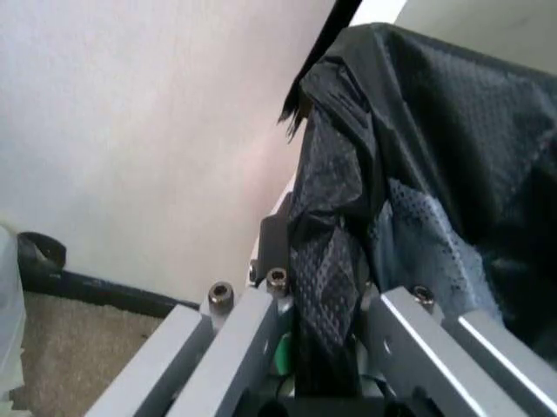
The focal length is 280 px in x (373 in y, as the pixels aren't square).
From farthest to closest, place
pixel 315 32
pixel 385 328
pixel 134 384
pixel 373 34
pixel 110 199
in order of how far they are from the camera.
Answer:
pixel 110 199 > pixel 315 32 > pixel 373 34 > pixel 385 328 > pixel 134 384

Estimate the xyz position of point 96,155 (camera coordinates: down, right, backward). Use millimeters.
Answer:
(-52, -228, -353)

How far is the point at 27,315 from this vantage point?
0.455m

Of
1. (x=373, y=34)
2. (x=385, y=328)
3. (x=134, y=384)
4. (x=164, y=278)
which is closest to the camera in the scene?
(x=134, y=384)

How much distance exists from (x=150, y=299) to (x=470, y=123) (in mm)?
526

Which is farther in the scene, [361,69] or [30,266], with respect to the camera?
[30,266]

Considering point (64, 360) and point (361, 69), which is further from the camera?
point (64, 360)

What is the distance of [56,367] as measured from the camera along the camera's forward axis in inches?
17.07

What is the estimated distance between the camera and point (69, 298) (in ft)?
1.602

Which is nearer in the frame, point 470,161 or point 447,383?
point 447,383

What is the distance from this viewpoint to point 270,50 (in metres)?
0.289

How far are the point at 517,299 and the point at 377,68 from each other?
0.262ft

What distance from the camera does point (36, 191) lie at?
1.253 ft

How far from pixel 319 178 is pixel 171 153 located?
0.294 meters

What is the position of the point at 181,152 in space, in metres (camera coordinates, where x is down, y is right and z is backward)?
(-0.055, -0.119, -0.352)

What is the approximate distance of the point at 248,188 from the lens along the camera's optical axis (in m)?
0.384

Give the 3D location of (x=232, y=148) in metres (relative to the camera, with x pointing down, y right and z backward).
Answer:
(-0.058, -0.055, -0.351)

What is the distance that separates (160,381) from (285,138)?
11.78 inches

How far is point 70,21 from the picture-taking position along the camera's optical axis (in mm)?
271

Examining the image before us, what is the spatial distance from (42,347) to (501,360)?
22.88 inches

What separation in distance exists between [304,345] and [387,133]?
6.2cm

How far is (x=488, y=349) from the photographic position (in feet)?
0.231

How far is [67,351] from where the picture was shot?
0.450 meters
